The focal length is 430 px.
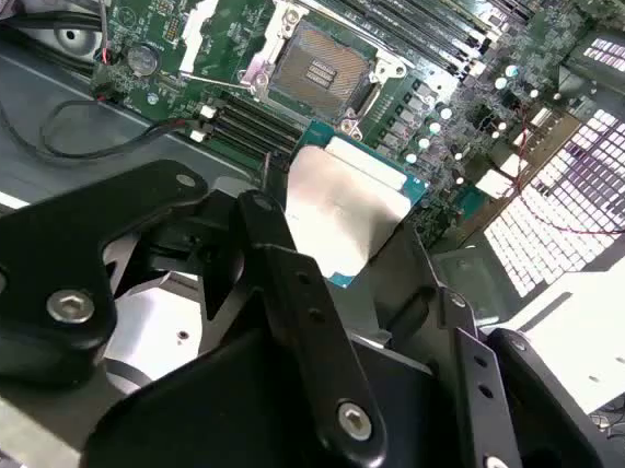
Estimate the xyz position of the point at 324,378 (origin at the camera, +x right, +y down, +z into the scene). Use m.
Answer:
(0.002, 0.023, 0.067)

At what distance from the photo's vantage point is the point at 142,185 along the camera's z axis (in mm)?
97

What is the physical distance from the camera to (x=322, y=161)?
157mm

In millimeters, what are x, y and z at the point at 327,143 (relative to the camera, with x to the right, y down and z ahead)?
(6, -33, 160)

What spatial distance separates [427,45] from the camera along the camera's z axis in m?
0.294

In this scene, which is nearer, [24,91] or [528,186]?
[24,91]

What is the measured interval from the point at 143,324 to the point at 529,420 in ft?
1.280

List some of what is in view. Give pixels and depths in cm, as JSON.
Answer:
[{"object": "cpu", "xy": [345, 202], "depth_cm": 15.8}]

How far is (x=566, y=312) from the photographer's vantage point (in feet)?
0.825

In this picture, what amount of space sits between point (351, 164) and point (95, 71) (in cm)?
23.9

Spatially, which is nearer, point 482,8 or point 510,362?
point 510,362

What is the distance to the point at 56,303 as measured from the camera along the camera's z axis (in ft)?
0.205

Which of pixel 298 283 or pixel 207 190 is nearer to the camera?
pixel 298 283

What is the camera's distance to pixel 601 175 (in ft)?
0.861

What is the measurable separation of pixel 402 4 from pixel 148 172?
243 millimetres

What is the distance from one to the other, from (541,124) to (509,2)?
0.282 feet

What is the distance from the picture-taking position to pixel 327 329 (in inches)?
3.06

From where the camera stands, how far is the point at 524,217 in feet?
1.002
